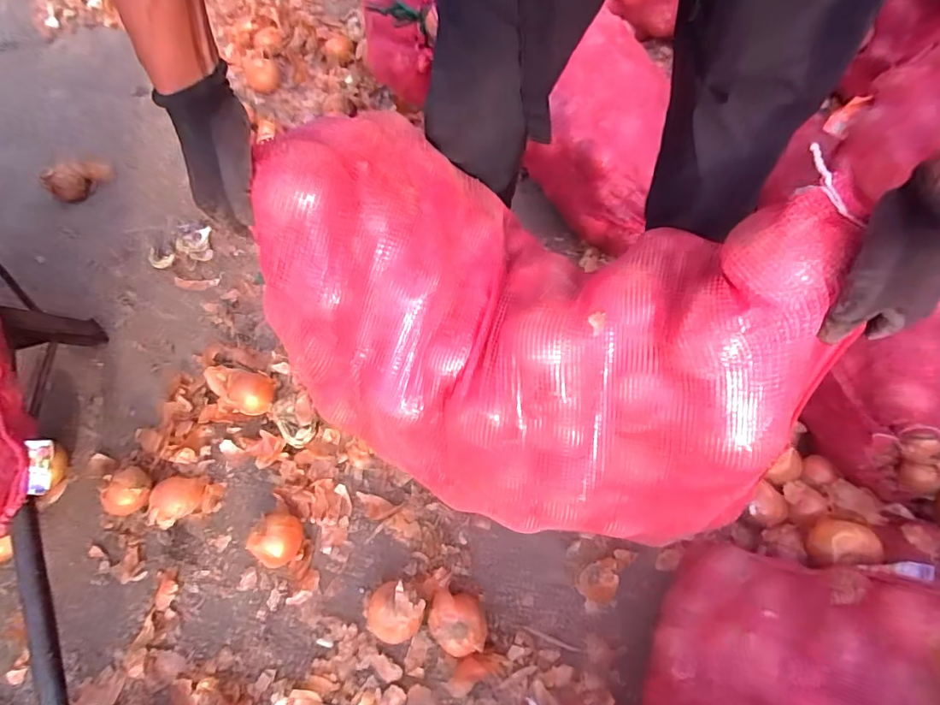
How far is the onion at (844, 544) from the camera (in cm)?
74.6
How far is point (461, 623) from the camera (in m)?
0.724
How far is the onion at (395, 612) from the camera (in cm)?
76.4
